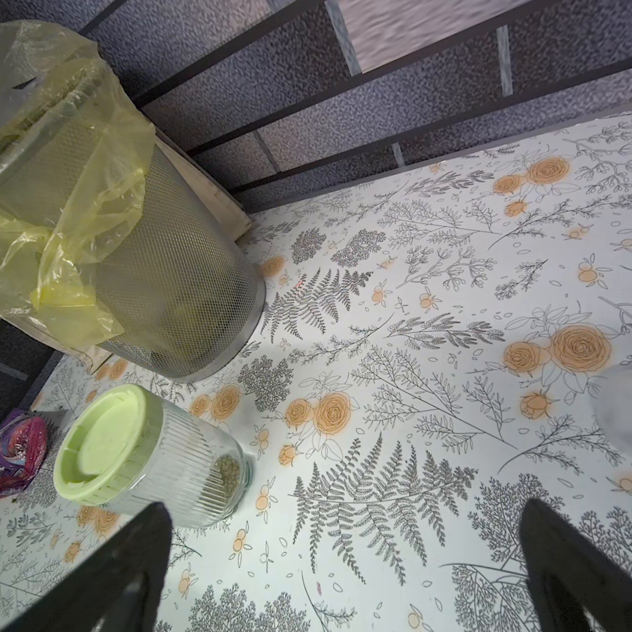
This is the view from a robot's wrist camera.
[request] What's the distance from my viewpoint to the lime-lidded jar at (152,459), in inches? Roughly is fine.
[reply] Approximately 10 inches.
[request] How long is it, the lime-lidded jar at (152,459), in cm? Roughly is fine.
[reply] Approximately 14 centimeters.
